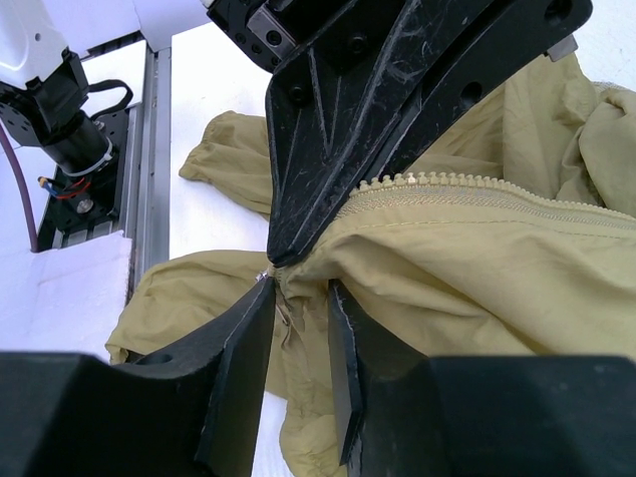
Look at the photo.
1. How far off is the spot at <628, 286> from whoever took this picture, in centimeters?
12.2
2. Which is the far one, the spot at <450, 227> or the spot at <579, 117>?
spot at <579, 117>
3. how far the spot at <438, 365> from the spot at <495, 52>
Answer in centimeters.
12.2
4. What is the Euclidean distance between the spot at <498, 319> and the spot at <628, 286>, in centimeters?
4.0
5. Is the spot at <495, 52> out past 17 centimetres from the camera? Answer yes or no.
no
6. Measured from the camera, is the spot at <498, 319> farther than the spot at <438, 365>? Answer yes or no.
yes
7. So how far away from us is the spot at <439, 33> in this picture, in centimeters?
11.7
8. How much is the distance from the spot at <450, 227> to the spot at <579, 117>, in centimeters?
26.7
